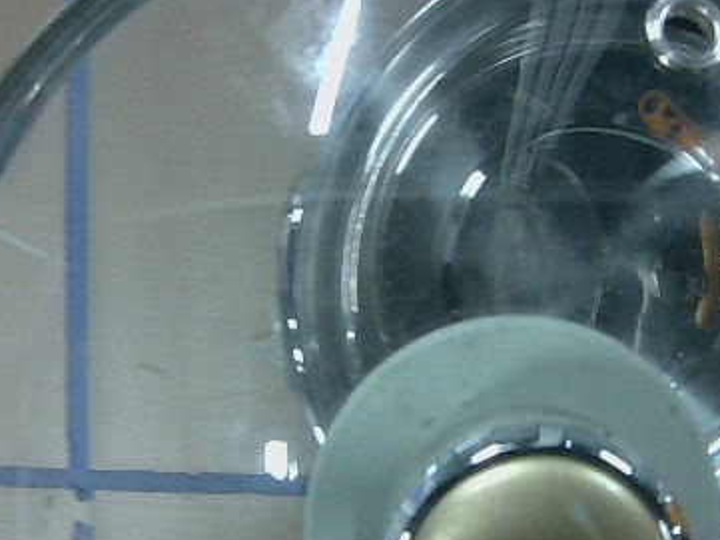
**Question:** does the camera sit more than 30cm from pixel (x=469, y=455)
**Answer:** no

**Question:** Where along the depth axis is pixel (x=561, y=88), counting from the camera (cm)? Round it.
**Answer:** 24cm

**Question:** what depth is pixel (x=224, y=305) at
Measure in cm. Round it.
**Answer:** 43cm

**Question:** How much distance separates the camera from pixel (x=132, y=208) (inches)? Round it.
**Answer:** 16in

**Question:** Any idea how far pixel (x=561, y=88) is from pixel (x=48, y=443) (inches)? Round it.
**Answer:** 12in

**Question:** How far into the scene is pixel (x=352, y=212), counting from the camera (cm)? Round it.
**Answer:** 26cm

